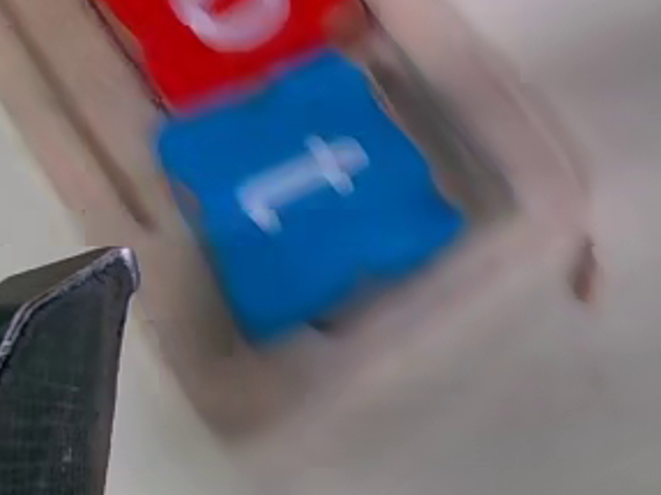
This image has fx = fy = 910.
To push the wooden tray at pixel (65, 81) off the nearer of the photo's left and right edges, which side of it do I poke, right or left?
right
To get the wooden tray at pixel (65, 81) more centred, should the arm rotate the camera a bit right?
no
